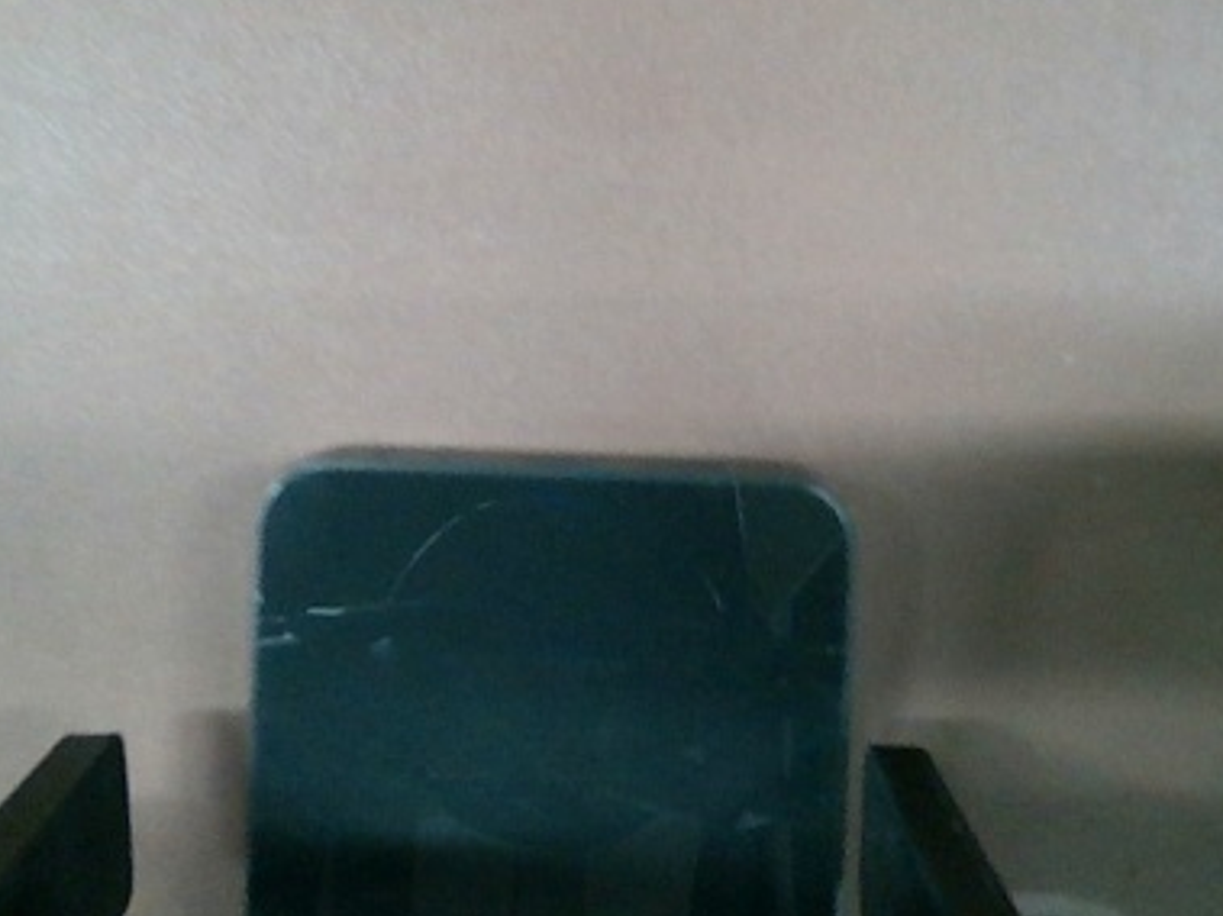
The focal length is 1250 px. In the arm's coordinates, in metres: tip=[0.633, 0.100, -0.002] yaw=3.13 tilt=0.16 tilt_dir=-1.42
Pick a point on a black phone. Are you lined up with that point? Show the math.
Black phone: at (556, 640)
Spot straight below the gripper: (506, 775)
Gap right in the picture ≈ 0.007 m
Gap up in the picture ≈ 0.020 m
Picture right, in the arm's axes = (cos(yaw), sin(yaw)) = (cos(3.13), sin(3.13)) = (-1.000, 0.012)
Picture up, in the arm's axes = (-sin(yaw), cos(yaw)) = (-0.012, -1.000)
Move = gap right * picture right + gap up * picture up = 0.007 * (-1.000, 0.012) + 0.020 * (-0.012, -1.000) = (-0.007, -0.020) m
Target = tip + move = (0.633, 0.100) + (-0.007, -0.020) = (0.626, 0.080) m
Distance to move = sqrt((-0.007)^2 + (-0.020)^2) = 0.021 m
Lined up (within 0.02 m)? 0.021 >= 0.02, so no
